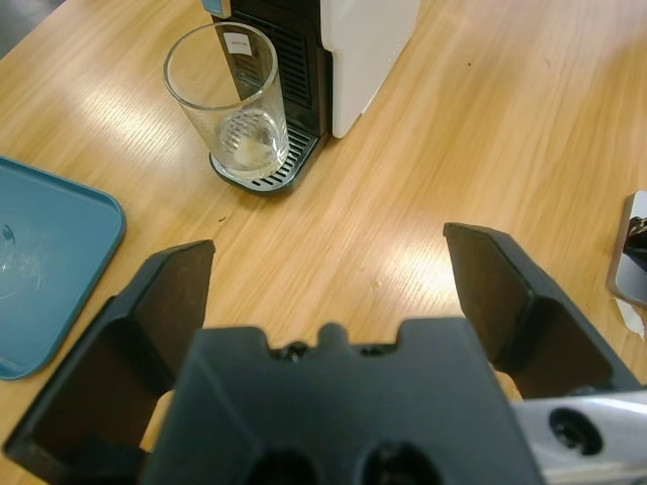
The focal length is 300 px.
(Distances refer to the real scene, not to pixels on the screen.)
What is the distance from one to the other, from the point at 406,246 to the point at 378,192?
59mm

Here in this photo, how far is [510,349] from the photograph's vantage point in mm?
82

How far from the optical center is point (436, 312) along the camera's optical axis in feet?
0.83

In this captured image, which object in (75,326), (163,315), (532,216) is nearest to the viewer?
(163,315)

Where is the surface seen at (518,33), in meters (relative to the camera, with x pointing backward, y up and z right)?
(-0.348, 0.270, 0.222)

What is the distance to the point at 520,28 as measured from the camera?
1.151 ft

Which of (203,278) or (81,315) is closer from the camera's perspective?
(203,278)

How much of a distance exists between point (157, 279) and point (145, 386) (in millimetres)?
29

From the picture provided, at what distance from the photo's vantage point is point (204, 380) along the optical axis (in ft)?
0.16

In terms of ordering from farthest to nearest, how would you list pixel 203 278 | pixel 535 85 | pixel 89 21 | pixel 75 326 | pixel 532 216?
pixel 89 21
pixel 535 85
pixel 532 216
pixel 75 326
pixel 203 278

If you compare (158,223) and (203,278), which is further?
(158,223)

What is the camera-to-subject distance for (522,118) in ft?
1.02

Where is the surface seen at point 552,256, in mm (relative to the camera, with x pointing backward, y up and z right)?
(-269, 5, 200)

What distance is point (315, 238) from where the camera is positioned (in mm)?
272

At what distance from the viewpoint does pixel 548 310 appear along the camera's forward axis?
0.07 metres

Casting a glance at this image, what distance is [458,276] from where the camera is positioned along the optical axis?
0.11 m

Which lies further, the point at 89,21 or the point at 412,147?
the point at 89,21

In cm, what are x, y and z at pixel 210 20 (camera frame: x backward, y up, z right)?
(-35.0, 28.5, -14.1)

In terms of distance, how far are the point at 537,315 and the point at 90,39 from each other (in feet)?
1.68

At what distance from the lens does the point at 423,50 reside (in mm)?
339

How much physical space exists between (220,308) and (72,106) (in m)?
0.28

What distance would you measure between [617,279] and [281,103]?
0.31 meters

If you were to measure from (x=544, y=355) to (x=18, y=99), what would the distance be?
511 mm
